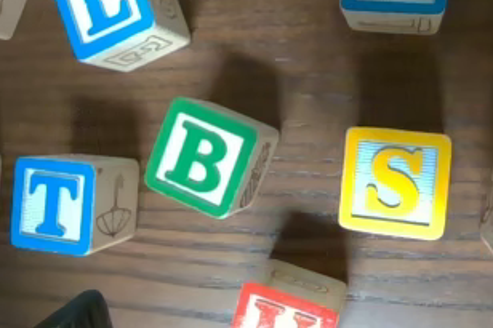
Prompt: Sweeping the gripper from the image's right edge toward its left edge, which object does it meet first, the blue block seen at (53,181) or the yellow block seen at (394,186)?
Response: the yellow block

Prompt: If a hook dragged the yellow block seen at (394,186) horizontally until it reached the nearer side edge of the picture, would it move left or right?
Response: right

